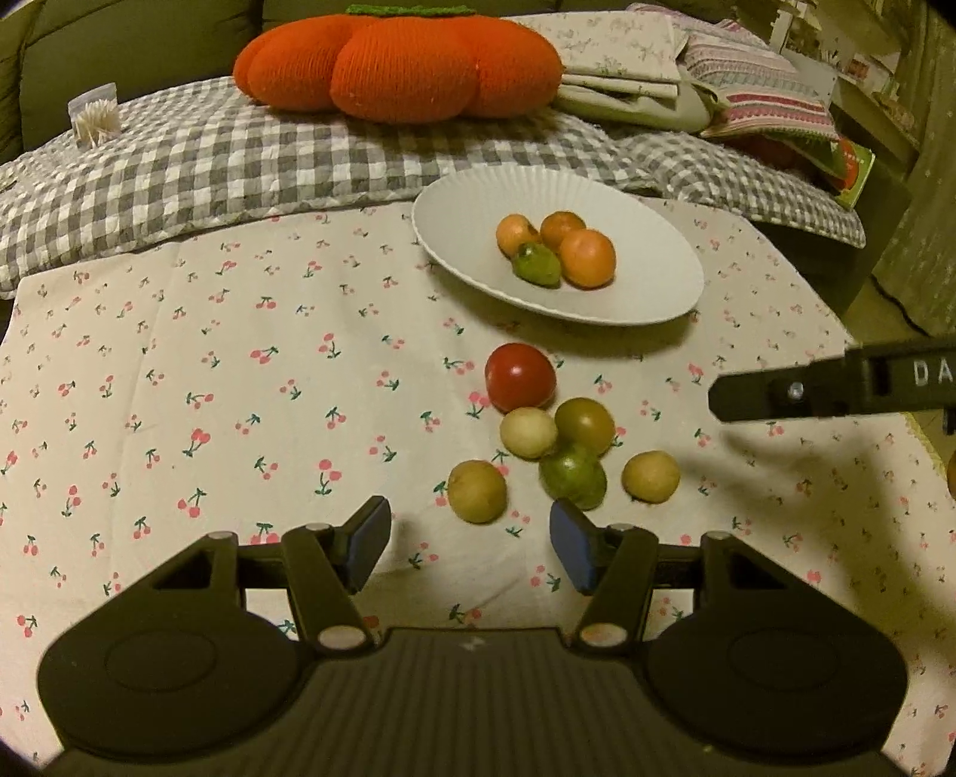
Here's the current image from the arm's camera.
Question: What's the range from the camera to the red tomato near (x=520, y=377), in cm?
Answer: Around 22.1 cm.

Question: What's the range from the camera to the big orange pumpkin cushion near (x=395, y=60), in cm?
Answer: Around 28.3 cm.

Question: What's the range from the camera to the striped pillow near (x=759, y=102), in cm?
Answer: Around 46.2 cm.

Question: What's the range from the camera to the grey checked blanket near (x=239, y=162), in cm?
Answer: Around 30.4 cm.

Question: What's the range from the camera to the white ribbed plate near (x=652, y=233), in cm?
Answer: Around 32.8 cm.

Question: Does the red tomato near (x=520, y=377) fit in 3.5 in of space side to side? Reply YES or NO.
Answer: YES

